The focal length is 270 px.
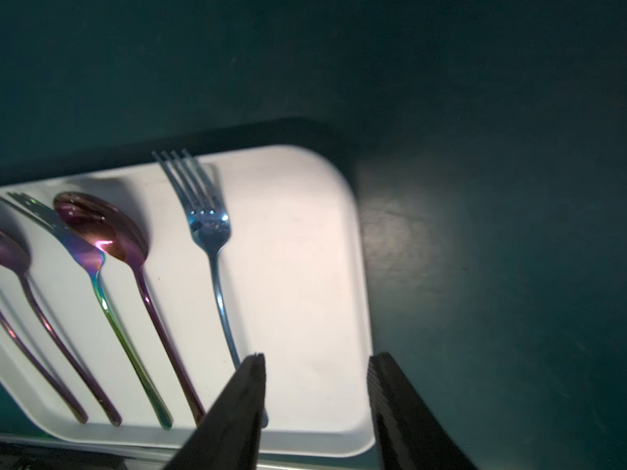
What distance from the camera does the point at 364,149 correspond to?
128 millimetres

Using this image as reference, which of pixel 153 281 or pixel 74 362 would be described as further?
pixel 74 362

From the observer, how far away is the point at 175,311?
181mm

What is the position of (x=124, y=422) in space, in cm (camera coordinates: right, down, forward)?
(-16.6, 15.4, 23.9)

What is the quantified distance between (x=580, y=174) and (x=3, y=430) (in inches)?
19.48

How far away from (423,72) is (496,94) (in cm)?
3.2

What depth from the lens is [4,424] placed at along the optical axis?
26.2 cm

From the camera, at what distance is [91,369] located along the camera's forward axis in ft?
0.705

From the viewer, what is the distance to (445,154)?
126mm

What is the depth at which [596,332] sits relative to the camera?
15.5 cm

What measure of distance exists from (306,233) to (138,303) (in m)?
0.127

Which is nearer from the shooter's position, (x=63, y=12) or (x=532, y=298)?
(x=63, y=12)

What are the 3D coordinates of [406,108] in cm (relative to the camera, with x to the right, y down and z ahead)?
(4.1, -5.2, 11.9)

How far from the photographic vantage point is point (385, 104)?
0.393 feet

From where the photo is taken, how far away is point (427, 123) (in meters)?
0.121

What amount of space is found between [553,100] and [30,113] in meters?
0.249

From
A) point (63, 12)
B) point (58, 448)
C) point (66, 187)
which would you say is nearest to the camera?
point (63, 12)

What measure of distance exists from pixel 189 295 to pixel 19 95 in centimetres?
13.1

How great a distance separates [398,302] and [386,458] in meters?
0.091

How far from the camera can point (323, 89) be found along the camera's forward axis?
0.120 meters

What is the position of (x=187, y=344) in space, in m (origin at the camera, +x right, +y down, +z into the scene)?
(-0.089, 0.072, 0.192)

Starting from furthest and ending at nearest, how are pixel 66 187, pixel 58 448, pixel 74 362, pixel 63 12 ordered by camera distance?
pixel 58 448
pixel 74 362
pixel 66 187
pixel 63 12
